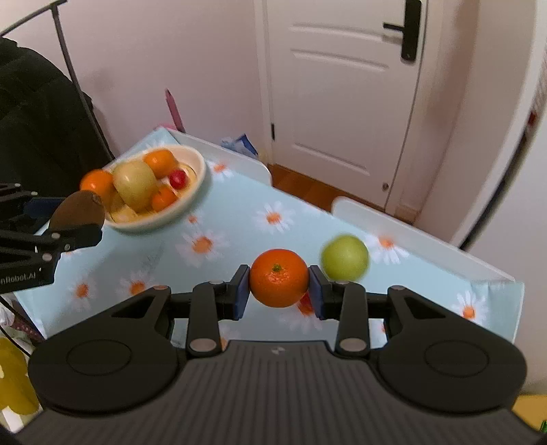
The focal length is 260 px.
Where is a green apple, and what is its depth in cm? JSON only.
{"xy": [345, 262], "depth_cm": 24.5}
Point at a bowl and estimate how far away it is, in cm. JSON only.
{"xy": [200, 173], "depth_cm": 36.9}
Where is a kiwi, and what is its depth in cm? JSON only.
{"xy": [77, 212], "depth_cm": 15.6}
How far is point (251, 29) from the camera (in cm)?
105.7
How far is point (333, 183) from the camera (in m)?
1.49
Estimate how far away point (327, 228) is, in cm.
32.8
